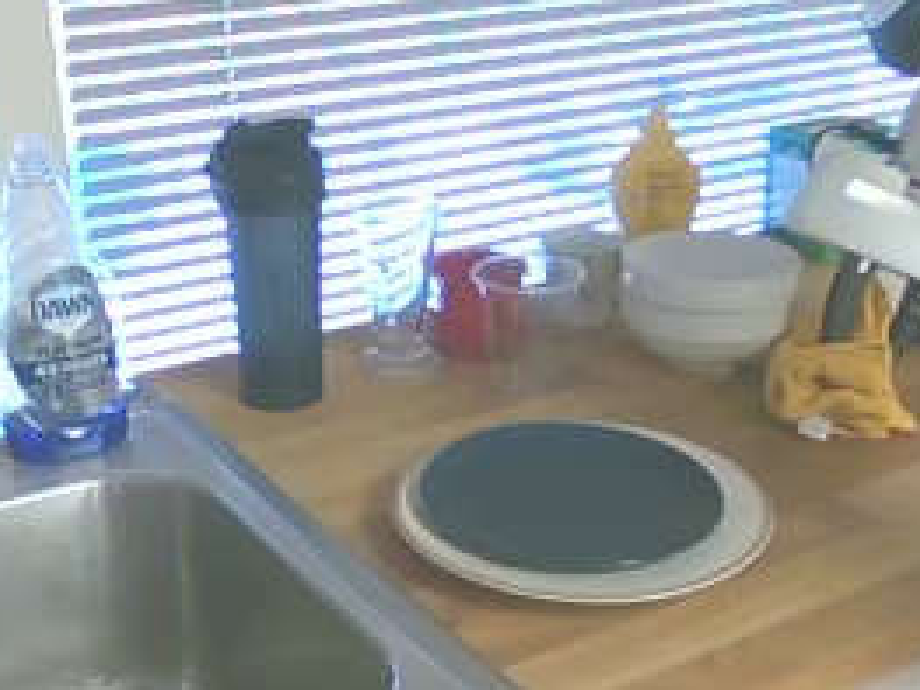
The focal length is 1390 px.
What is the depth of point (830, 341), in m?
1.13
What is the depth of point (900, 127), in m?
1.11
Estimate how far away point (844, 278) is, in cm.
112.4
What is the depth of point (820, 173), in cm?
110.3
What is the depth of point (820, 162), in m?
1.11
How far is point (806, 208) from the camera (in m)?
1.11
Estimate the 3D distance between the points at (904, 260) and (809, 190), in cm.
9.7
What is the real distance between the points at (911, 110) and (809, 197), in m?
0.11
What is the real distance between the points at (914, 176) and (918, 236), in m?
0.05
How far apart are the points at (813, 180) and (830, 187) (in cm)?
1.5
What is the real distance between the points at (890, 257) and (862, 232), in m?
0.03
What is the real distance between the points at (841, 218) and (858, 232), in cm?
1.8
